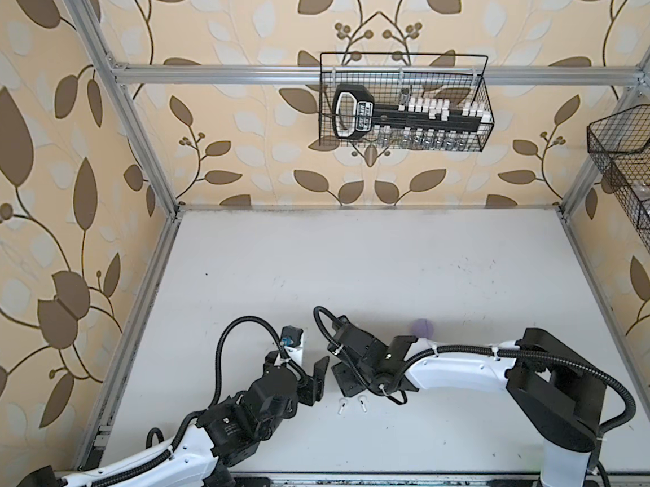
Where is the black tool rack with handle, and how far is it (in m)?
(356, 113), 0.847 m
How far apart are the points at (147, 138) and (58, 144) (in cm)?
30.2
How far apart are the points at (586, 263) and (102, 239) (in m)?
1.245
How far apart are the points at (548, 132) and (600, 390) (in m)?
0.775
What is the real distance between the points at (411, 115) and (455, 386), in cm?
53.2
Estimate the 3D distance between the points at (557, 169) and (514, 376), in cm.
86.1
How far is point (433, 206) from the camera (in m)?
1.247
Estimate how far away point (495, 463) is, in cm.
80.2
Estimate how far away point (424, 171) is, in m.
1.163
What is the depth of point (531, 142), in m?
1.088
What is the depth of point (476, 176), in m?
1.174
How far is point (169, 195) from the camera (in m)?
1.218
